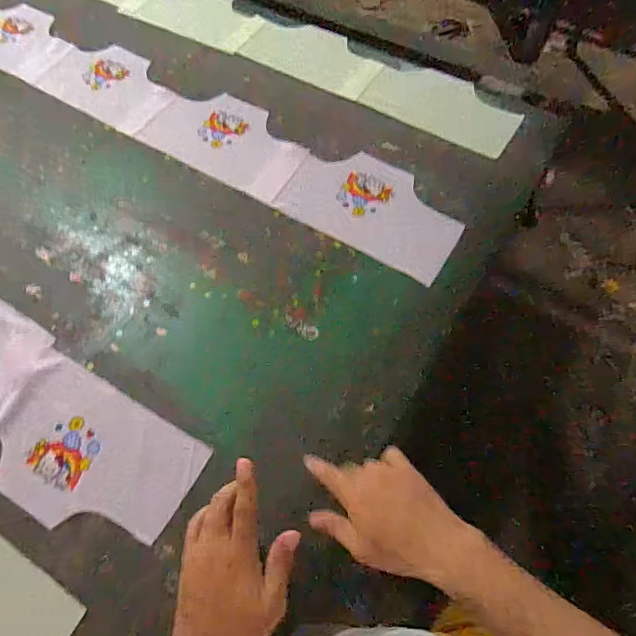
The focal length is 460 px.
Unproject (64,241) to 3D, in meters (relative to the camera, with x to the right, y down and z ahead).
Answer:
(-0.393, -0.118, 0.720)

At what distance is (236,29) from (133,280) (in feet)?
1.889

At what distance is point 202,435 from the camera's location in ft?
1.927

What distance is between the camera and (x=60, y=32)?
3.080ft

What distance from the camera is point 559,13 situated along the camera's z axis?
1028mm

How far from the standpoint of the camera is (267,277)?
2.231 ft

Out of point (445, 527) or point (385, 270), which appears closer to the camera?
point (445, 527)

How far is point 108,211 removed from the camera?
29.19 inches

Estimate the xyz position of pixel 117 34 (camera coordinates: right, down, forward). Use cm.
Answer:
(-40.2, -57.1, 93.4)

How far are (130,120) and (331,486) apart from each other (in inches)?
28.08

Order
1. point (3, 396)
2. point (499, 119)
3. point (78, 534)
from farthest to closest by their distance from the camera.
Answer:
point (499, 119), point (3, 396), point (78, 534)

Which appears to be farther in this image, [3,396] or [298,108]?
[298,108]

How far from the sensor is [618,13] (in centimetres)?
94.8

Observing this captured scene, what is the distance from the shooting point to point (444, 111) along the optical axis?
0.784 metres

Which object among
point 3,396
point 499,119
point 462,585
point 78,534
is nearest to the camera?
point 462,585

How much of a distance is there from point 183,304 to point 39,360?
0.204m

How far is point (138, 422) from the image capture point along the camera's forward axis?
597mm

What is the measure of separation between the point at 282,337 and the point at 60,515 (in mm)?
337

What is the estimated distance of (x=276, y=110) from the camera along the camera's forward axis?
81.4 cm

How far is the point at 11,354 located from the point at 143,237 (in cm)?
24.3

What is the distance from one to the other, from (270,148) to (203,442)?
0.485 metres

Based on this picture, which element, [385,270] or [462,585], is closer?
[462,585]

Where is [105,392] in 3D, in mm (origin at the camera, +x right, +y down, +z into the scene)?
(-280, 98, 614)
